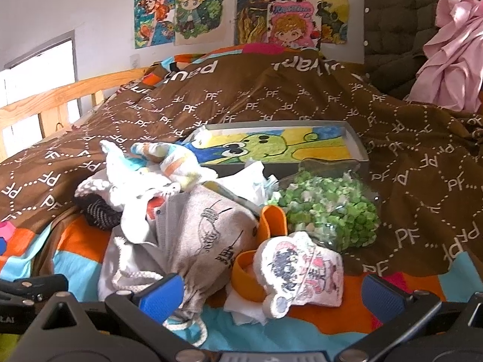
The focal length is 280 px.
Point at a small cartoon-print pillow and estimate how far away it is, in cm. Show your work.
Position in the image: (303, 274)
Endpoints: (291, 234), (305, 304)
Span in the image = sqrt((305 - 291)^2 + (304 - 234)^2) = 71 px
Physical span: about 6.0 cm
Depth = focal length * physical span / span in the image = 280 * 6.0 / 71 = 23.7 cm
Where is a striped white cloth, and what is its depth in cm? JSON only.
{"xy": [171, 165], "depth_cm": 32.4}
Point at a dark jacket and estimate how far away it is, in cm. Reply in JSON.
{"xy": [401, 23], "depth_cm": 69.3}
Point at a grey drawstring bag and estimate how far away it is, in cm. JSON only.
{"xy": [202, 233], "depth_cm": 27.9}
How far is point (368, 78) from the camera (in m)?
0.874
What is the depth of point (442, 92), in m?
0.500
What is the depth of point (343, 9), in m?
1.016
